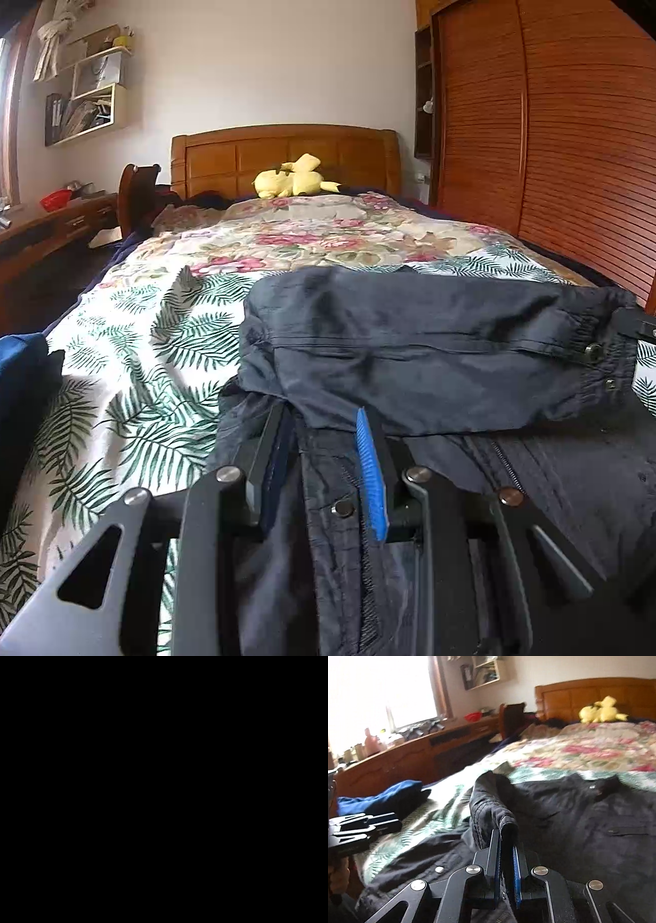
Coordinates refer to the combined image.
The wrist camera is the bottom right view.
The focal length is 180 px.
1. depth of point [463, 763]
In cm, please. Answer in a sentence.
Point [463, 763] sits about 163.7 cm away.
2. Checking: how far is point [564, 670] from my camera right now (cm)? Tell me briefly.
About 150.8 cm.
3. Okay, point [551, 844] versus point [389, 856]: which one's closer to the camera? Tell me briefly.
Should be point [551, 844].
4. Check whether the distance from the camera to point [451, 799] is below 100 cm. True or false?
True.
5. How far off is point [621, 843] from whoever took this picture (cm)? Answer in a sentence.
It's 24.7 cm away.
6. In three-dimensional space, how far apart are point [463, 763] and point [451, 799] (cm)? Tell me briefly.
About 107.4 cm, straight-line.
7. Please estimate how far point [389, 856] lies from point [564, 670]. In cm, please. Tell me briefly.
211.7 cm
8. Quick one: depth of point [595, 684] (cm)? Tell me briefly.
Somewhere near 134.5 cm.
